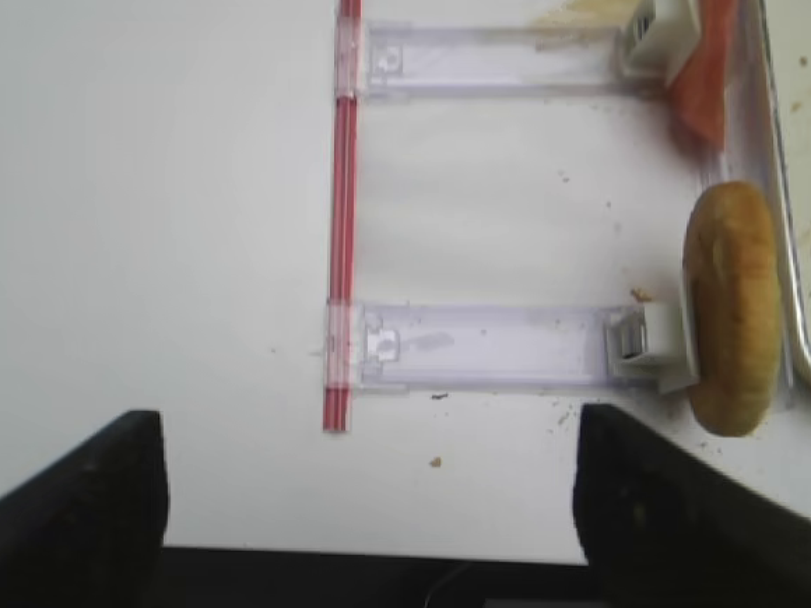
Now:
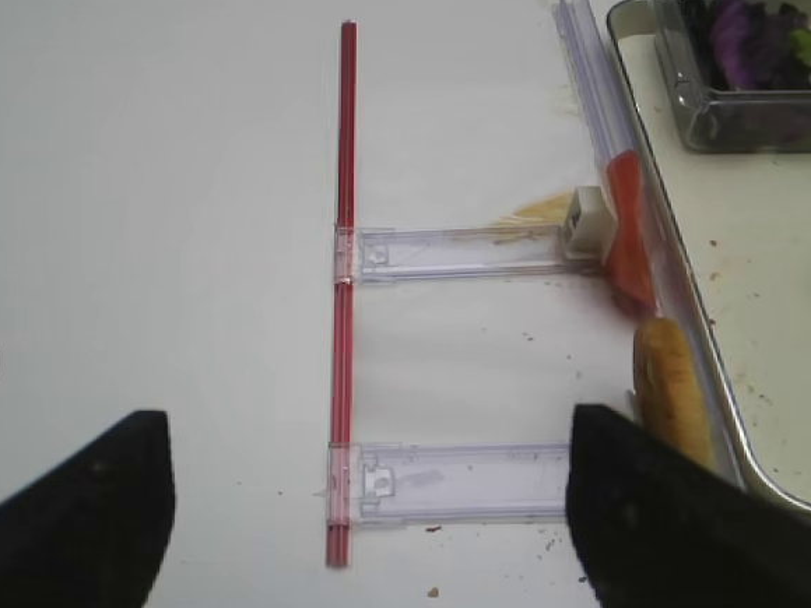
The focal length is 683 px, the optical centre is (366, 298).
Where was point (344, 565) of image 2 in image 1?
[342, 430]
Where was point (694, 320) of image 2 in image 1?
[765, 166]
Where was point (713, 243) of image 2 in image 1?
[803, 62]
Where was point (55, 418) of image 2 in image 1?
[12, 255]
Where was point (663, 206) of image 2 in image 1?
[753, 7]
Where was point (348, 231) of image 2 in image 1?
[354, 24]
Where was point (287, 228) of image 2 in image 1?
[275, 19]
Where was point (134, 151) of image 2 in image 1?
out of view
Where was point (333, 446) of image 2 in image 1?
[332, 303]
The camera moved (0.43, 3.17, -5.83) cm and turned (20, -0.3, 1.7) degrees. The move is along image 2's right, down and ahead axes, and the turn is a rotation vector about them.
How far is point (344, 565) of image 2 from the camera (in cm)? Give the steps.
In image 1: (342, 430)
Lens distortion: small
Without the rotation = (342, 430) rotated by (-20, 0.3, -1.7) degrees = (351, 708)
Parallax in y = 708 - 565 = 143 px
Pixels from centre = 708 - 298 = 410 px
Depth = (focal length * move down - pixels from centre * move ahead) / parallax = (683 * 3.17 - 410 * (-5.83)) / 143 = (2165.11 - (-2390.3)) / 143 = 4555.41 / 143 = 31.9 cm
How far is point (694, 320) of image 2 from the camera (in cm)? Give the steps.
In image 1: (765, 166)
Lens distortion: small
Without the rotation = (765, 166) rotated by (-20, 0.3, -1.7) degrees = (766, 395)
Parallax in y = 395 - 320 = 75 px
Pixels from centre = 395 - 298 = 97 px
Depth = (focal length * move down - pixels from centre * move ahead) / parallax = (683 * 3.17 - 97 * (-5.83)) / 75 = (2165.11 - (-565.51)) / 75 = 2730.62 / 75 = 36.4 cm
